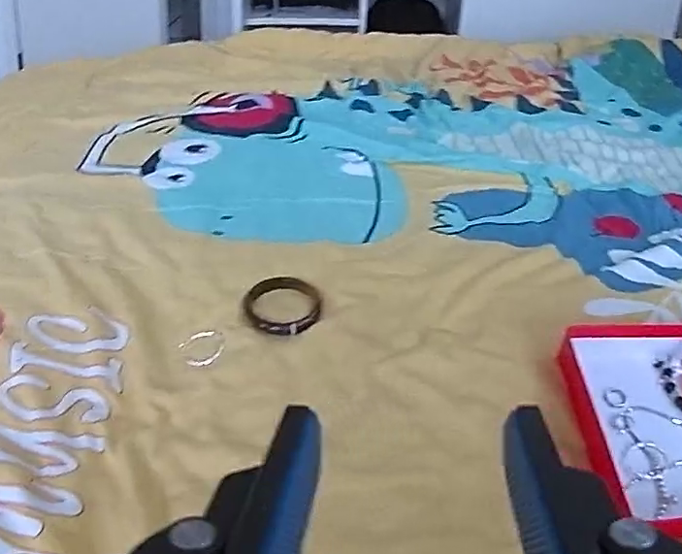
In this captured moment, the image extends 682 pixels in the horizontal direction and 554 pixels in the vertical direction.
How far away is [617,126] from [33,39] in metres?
2.177

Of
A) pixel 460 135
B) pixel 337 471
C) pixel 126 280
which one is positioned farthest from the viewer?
pixel 460 135

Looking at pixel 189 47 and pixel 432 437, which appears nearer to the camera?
pixel 432 437

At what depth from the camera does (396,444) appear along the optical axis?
44.8cm

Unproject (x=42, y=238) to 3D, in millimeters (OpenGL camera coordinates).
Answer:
(-357, 44, -646)

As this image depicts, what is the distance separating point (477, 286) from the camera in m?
0.602

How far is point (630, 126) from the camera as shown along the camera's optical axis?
991 millimetres

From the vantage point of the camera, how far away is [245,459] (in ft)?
1.423

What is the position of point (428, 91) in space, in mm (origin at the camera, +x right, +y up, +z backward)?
(156, 340, -1052)

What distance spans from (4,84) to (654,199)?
1337 mm

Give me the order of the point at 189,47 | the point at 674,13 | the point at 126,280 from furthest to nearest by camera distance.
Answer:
the point at 674,13, the point at 189,47, the point at 126,280

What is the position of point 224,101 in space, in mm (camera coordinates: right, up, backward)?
(-206, 300, -989)

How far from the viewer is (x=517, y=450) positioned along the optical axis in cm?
10.4

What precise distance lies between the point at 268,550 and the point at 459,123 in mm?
917

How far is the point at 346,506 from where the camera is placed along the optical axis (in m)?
0.401

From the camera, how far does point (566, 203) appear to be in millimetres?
738

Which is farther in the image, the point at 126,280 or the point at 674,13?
the point at 674,13

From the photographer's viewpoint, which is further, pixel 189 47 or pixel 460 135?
pixel 189 47

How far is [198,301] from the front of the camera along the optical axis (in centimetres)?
57.8

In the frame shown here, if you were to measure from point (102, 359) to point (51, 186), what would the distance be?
14.23 inches

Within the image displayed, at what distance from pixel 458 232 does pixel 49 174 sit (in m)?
0.575

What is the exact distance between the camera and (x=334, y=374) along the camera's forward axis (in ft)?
1.669

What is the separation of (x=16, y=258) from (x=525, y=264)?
0.575m
